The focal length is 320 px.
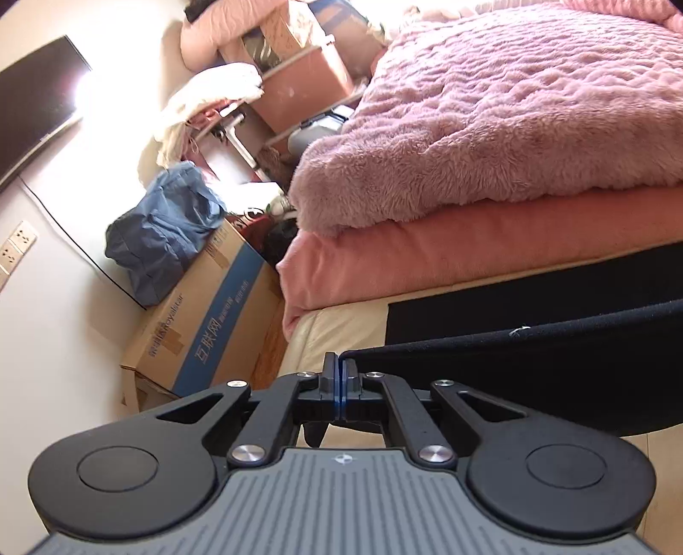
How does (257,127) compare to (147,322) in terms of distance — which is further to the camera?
(257,127)

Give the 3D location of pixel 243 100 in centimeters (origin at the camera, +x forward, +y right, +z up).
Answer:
(112.7, -40.9, 77.0)

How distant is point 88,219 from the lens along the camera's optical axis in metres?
0.83

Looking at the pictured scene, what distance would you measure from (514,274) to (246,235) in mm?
1085

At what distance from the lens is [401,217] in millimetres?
402

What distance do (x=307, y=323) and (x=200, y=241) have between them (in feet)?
2.27

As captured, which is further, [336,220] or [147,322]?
[147,322]

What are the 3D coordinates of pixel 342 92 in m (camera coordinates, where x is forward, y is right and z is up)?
(1.456, 0.011, 1.011)

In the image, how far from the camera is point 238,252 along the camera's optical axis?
1133mm

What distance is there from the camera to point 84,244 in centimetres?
81.1

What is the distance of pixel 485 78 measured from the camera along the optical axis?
511 mm

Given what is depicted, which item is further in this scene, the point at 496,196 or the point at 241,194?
the point at 241,194

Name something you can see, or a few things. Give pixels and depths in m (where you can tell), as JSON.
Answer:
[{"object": "black pants", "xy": [555, 363]}, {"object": "bed", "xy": [427, 256], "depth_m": 0.384}, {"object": "fluffy blanket", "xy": [491, 128], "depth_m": 0.308}, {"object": "cardboard box", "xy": [205, 325], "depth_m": 0.955}]

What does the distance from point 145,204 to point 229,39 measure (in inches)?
40.58

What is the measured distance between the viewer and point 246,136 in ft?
4.60

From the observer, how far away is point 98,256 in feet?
2.81

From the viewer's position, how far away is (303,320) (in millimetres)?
449

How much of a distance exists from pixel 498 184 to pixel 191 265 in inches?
36.11
